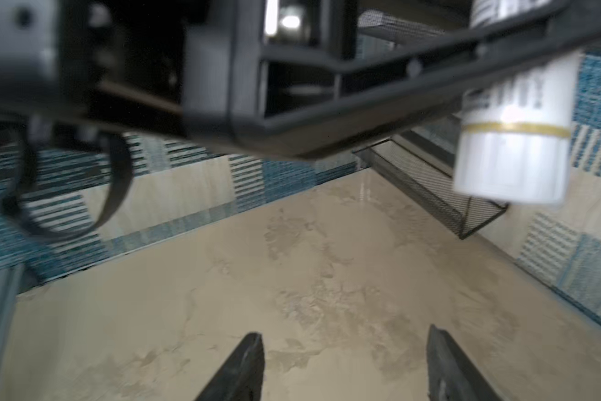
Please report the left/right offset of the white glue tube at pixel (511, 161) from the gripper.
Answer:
right by 37 mm
